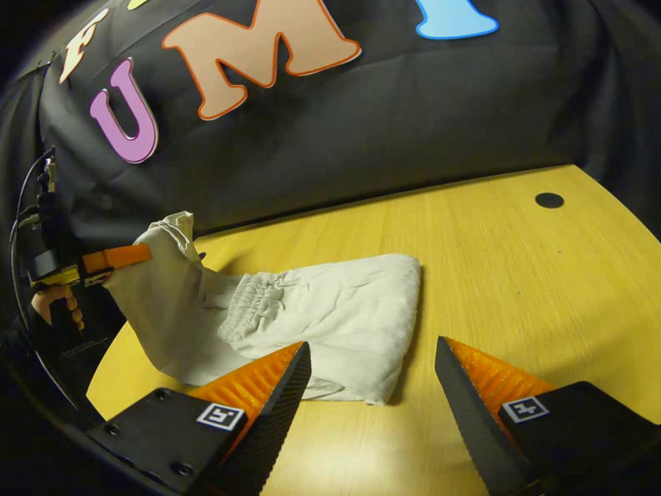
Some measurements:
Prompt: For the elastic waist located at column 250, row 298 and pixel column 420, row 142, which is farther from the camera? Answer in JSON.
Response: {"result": "pixel column 420, row 142"}

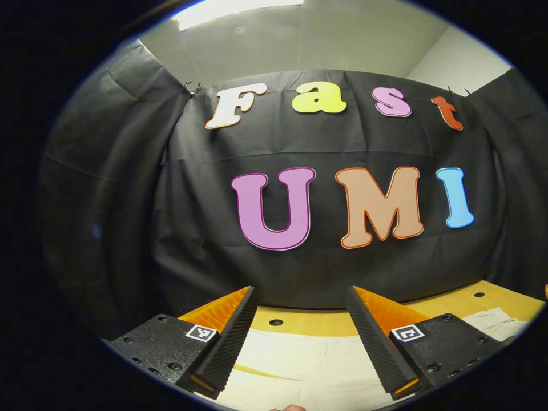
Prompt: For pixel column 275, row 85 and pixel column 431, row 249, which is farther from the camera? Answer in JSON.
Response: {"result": "pixel column 275, row 85"}

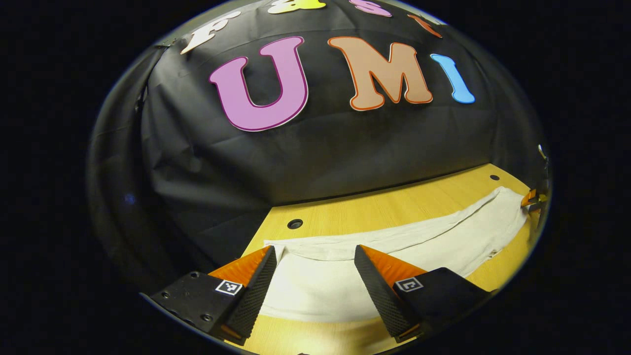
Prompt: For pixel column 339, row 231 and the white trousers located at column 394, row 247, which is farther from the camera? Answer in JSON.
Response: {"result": "pixel column 339, row 231"}

